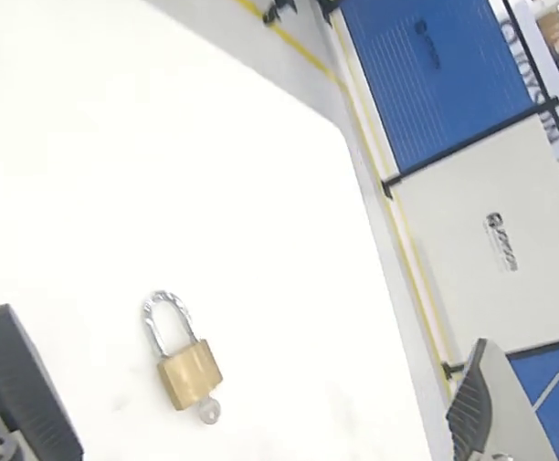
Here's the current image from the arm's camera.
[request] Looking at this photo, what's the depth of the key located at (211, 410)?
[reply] 28.8 cm
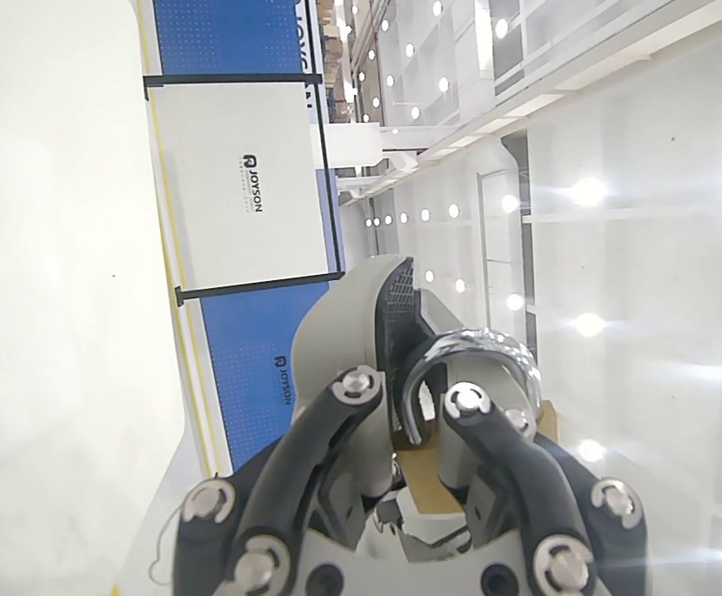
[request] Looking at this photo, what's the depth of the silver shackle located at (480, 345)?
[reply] 13.9 cm
